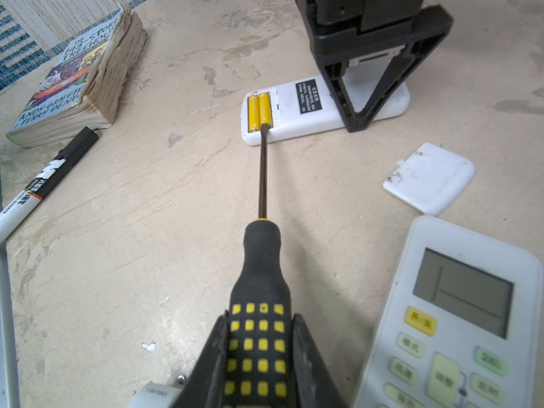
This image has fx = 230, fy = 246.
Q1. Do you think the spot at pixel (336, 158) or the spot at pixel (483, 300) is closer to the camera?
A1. spot at pixel (483, 300)

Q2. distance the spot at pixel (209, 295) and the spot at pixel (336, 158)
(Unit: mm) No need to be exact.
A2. 130

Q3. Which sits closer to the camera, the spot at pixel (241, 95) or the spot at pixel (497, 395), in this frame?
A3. spot at pixel (497, 395)

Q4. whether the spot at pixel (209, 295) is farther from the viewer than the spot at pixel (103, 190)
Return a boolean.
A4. False

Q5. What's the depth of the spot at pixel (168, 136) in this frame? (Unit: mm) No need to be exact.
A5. 227

